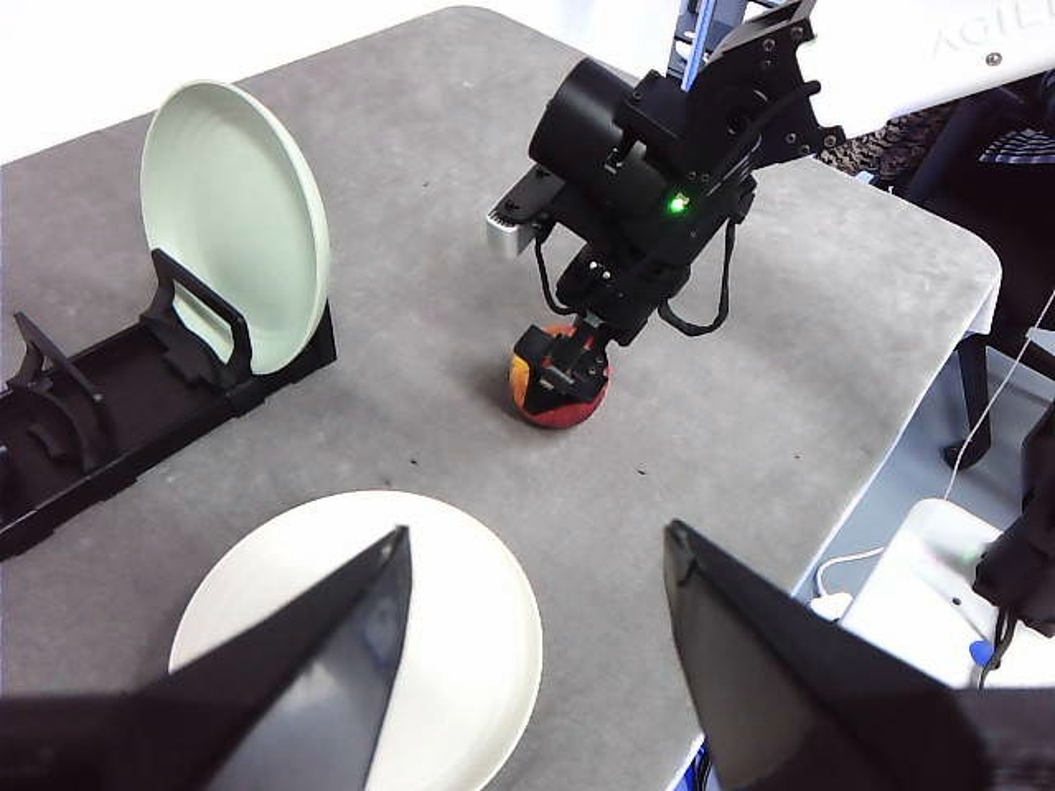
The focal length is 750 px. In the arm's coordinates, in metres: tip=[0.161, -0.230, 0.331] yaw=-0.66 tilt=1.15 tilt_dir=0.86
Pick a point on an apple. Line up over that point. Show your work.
Apple: pixel (569, 412)
Where the gripper would land: below the image
Offset right in the image ≈ 0.052 m
Offset up in the image ≈ 0.296 m
Image right, in the arm's axes = (cos(yaw), sin(yaw)) = (cos(-0.66), sin(-0.66)) = (0.790, -0.613)
Image up, in the arm's axes = (-sin(yaw), cos(yaw)) = (0.613, 0.790)
Move = offset right · image right + offset up · image up = 0.052 · (0.790, -0.613) + 0.296 · (0.613, 0.790) = (0.223, 0.202) m
New position = tip + move = (0.161, -0.230) + (0.223, 0.202) = (0.384, -0.028) m
Length of the move = √(0.223² + 0.202²) = 0.301 m
Already lined up (within 0.02 m)? 0.301 ≥ 0.02, so no
